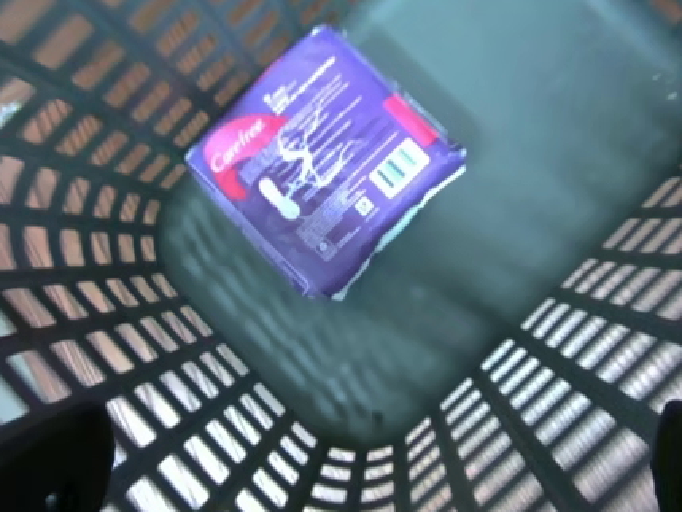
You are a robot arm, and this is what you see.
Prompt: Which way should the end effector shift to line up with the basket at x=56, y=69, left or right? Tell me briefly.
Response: To grasp the basket at x=56, y=69, the jaws have to slide left.

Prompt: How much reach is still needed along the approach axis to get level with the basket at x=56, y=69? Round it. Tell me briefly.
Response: Looking down the gripper's axis, the fingertips are behind the basket at x=56, y=69 by 0.17m.

